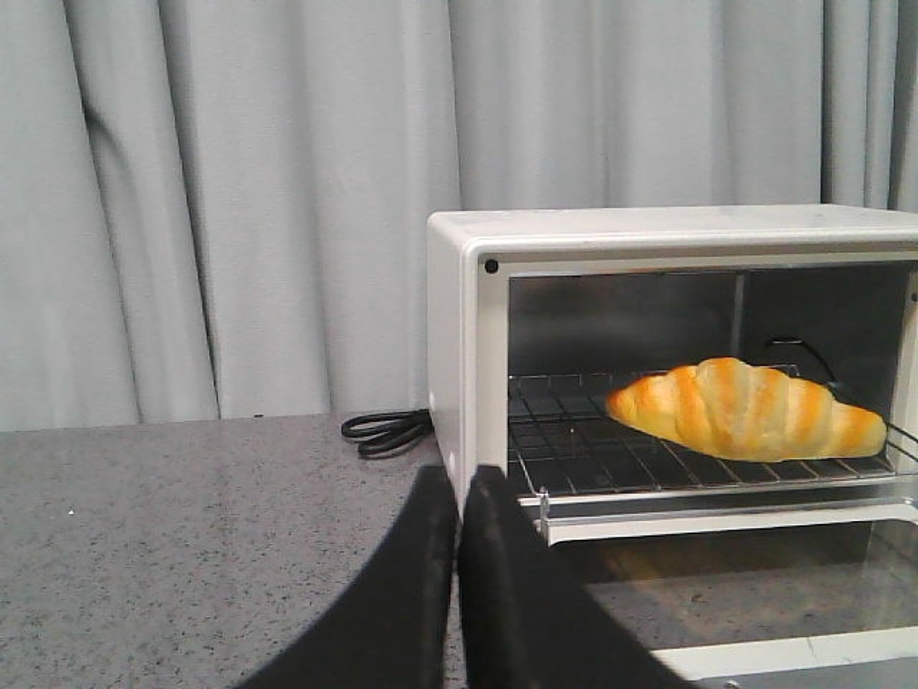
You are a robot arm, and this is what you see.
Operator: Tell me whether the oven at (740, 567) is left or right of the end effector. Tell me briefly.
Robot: Looks like right.
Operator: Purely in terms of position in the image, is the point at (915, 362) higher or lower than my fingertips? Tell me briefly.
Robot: The point at (915, 362) is higher in the image.
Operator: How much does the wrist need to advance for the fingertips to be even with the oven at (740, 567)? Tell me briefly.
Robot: 10.1 in more.
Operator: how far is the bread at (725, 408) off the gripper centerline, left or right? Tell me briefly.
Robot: 6.0 in to the right.
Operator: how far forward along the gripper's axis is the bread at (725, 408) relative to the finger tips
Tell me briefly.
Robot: Looks like 10.0 in.
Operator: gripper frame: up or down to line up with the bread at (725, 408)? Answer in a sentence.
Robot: It's down.
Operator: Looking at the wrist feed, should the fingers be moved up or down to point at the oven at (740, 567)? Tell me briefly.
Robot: Down, in its own frame.
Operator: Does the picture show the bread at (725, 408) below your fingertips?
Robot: No.
